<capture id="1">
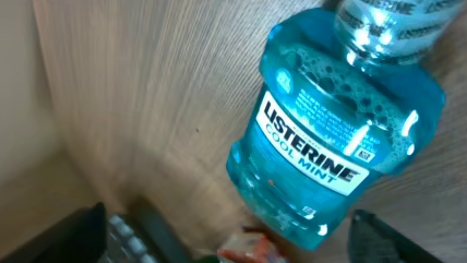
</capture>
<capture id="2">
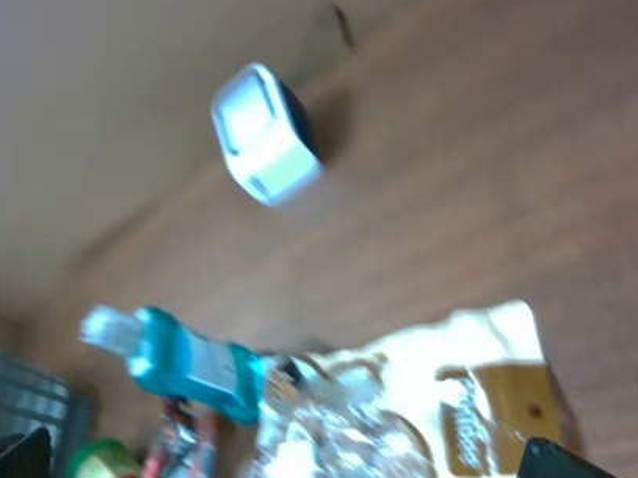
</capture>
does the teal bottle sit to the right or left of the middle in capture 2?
left
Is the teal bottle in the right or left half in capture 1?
right
